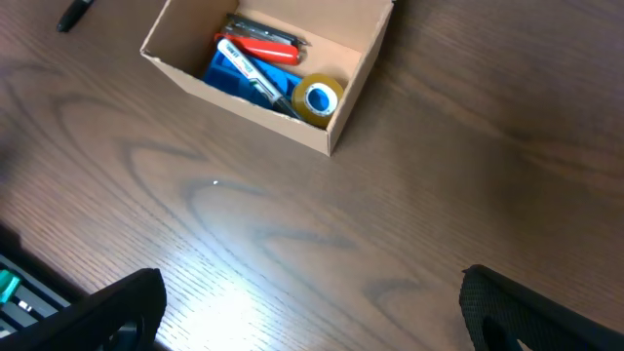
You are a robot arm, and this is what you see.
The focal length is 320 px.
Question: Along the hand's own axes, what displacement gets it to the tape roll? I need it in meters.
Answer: 0.007 m to the right / 0.010 m up / 0.270 m forward

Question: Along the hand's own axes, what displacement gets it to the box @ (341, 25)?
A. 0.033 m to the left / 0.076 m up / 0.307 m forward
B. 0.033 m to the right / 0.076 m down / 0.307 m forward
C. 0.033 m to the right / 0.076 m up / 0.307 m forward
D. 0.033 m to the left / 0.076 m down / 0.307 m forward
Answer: C. 0.033 m to the right / 0.076 m up / 0.307 m forward

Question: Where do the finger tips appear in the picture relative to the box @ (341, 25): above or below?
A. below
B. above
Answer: A. below

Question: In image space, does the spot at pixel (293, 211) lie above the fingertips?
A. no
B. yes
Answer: B. yes

